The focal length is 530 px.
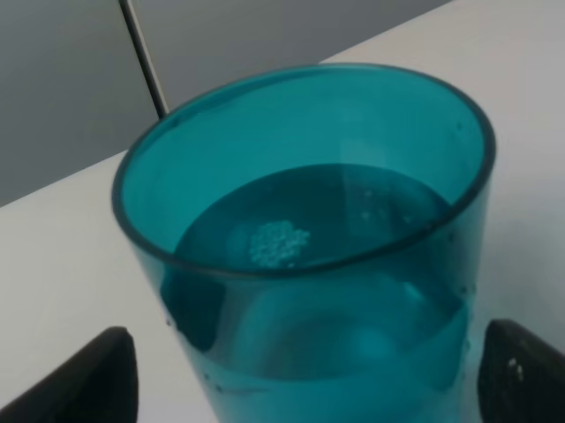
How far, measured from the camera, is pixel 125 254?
0.23 metres

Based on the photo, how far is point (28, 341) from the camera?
0.662 ft

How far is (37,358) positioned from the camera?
19.4 centimetres

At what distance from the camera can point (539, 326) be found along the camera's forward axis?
175mm

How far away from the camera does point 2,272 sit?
0.24 meters
